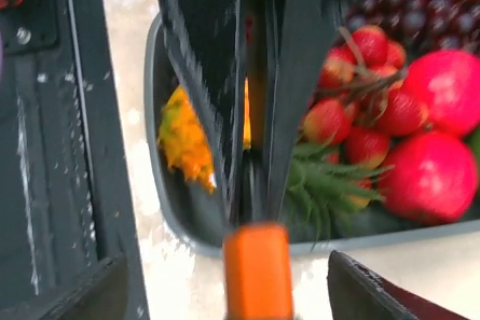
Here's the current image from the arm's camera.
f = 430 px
By how much should the gripper move forward to bring its tips level with the grey tray near (192,211)? Roughly is fine. Answer in a sentence.

In the gripper's forward direction, the gap from the tips to the grey tray near (192,211) measures 7 inches.

Which way must you shift to be aligned with the grey tray near (192,211): left or right? Answer in a sentence.

The side of the gripper that the grey tray near (192,211) is on is the left.

